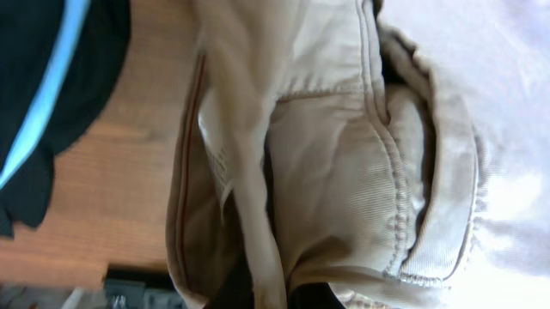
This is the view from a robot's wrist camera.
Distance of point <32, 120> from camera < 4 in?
No.
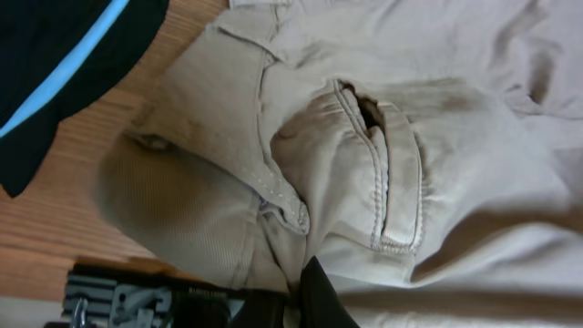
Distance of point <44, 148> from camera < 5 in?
No.
